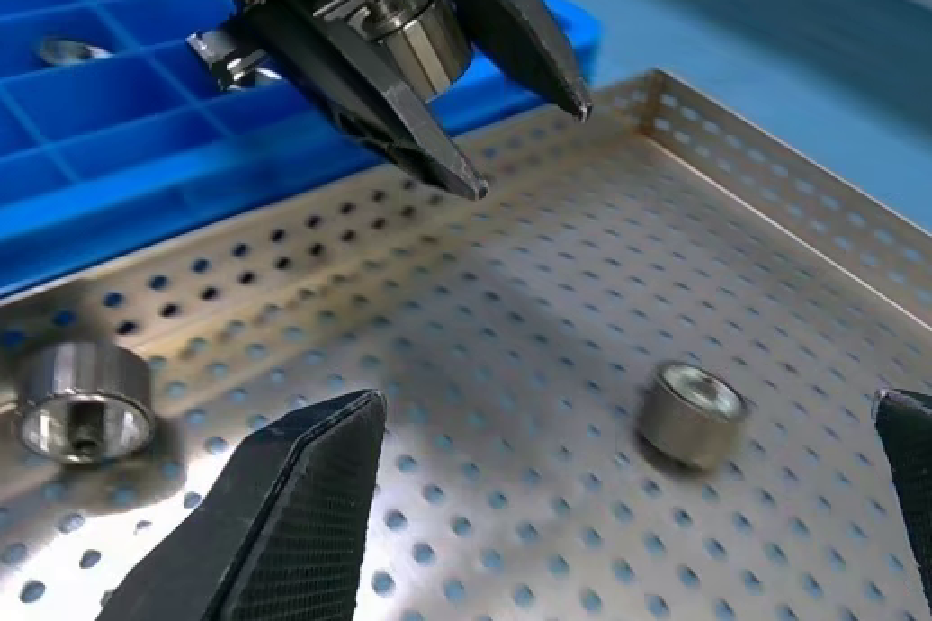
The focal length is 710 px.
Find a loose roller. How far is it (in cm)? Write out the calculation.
Location: (688, 413)
Endpoints: (645, 395), (736, 441)
Size in the image = √((736 − 645)² + (441 − 395)²) = 102 px
Physical size ≈ 3.6 cm
Distance from the camera = focal length × physical size ÷ size in the image = 710 × 3.6 ÷ 102 = 25.1 cm
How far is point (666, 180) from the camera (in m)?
0.39
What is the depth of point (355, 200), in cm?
30.1
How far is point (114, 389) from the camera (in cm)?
22.3
